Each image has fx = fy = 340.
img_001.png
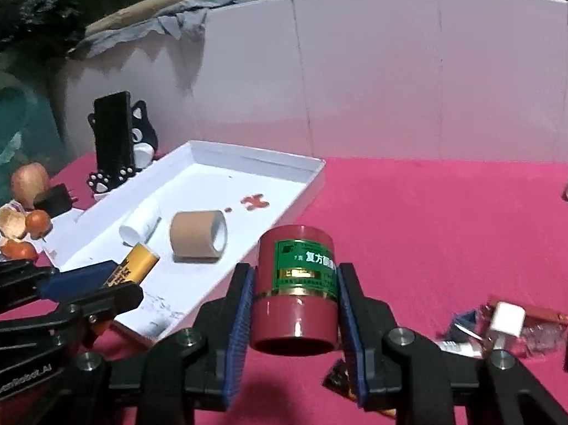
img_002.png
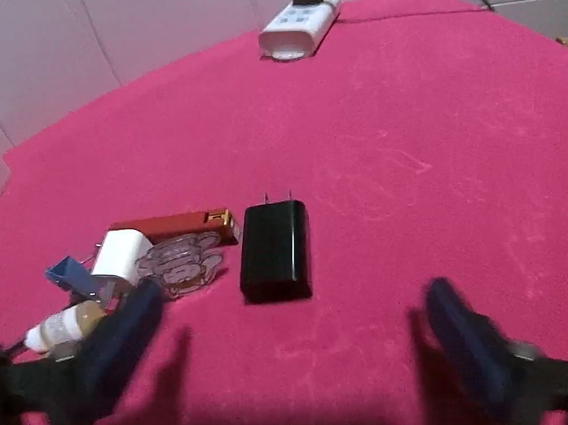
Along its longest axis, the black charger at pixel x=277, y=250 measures 5 centimetres.
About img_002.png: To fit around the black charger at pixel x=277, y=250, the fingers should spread 3 centimetres.
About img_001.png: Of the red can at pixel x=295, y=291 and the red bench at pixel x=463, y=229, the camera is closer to the red can.
